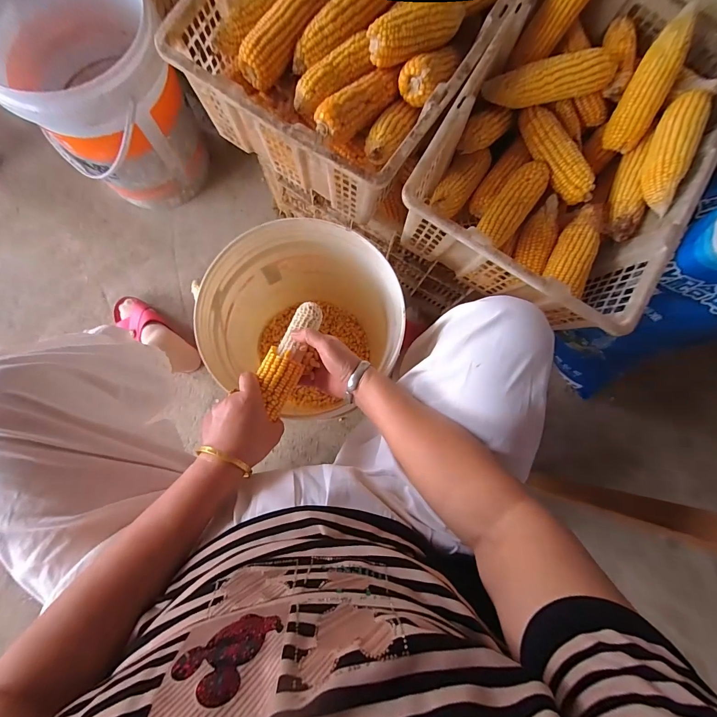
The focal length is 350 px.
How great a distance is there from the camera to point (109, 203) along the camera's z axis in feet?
2.751

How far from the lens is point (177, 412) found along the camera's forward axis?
83.1cm

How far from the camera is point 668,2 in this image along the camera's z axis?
19.55 inches

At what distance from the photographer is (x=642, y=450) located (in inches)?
35.39

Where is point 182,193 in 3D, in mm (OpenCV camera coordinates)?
(-428, -401, 846)

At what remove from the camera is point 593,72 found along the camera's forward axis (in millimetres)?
495

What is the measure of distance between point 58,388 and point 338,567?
423 millimetres

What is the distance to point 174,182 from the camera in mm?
800

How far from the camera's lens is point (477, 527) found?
318 mm

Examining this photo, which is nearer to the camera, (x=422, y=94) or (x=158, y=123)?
(x=422, y=94)

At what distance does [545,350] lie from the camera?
39.6 centimetres

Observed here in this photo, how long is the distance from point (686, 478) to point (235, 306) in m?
1.206

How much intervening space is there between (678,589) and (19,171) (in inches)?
73.54

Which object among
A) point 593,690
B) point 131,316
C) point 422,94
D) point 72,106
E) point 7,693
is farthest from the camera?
point 131,316

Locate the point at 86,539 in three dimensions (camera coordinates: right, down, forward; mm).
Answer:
(-284, 189, 364)

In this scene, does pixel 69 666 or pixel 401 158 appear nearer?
pixel 69 666

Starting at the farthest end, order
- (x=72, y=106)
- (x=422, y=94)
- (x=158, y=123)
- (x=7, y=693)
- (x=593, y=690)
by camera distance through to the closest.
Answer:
(x=158, y=123), (x=72, y=106), (x=422, y=94), (x=7, y=693), (x=593, y=690)

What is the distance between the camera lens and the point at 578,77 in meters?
0.497

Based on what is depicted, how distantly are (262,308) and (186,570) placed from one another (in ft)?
1.804

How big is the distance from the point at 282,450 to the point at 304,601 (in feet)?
2.014

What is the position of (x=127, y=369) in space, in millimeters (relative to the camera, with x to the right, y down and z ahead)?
(-367, 17, 554)

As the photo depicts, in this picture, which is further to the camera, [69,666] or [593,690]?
[69,666]

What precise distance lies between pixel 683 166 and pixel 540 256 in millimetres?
204
